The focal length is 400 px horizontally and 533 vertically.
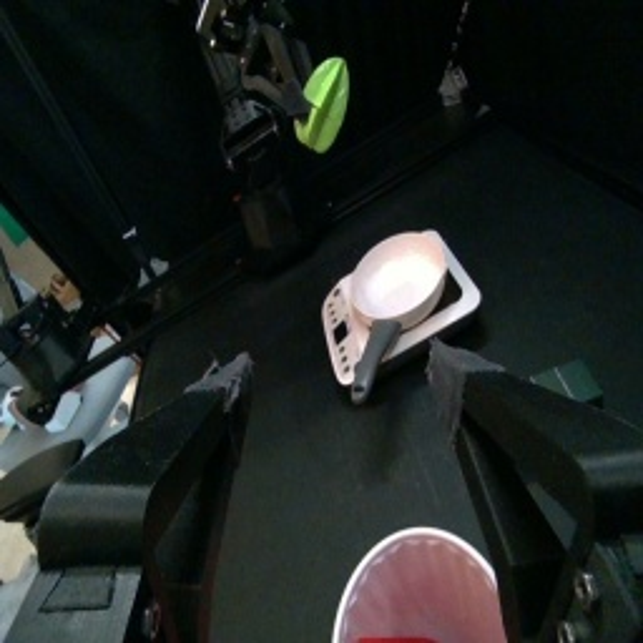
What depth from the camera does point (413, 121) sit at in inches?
31.54

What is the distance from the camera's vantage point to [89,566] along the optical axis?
2.76 inches

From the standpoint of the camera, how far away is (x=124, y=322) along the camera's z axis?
32.85 inches

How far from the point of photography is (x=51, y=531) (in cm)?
7.0
